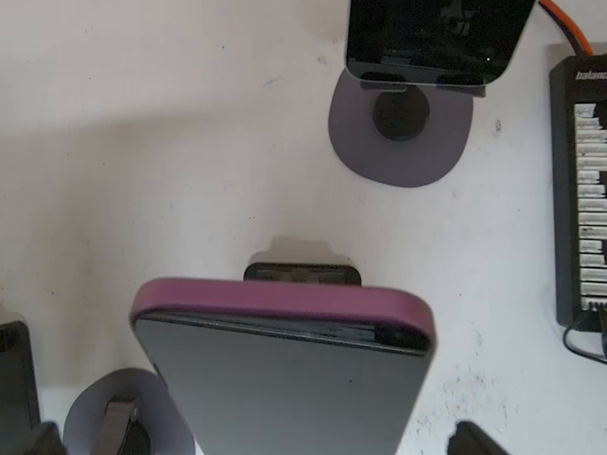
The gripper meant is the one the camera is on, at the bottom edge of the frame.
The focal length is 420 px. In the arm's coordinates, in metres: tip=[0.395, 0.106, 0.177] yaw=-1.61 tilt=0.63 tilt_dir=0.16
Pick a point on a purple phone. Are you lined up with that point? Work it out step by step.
Purple phone: pixel (290, 368)
Going straight down, the gripper lands at: (266, 406)
Error right in the image ≈ 0.007 m
Error up in the image ≈ 0.013 m
Image right, in the arm's axes = (cos(yaw), sin(yaw)) = (cos(-1.61), sin(-1.61)) = (-0.039, -0.999)
Image up, in the arm's axes = (-sin(yaw), cos(yaw)) = (0.999, -0.039)
Move = error right × image right + error up × image up = 0.007 × (-0.039, -0.999) + 0.013 × (0.999, -0.039) = (0.013, -0.007) m
Target = tip + move = (0.395, 0.106) + (0.013, -0.007) = (0.408, 0.099) m
Length of the move = √(0.013² + (-0.007)²) = 0.015 m
Lined up (within 0.02 m)? 0.015 < 0.02, so yes
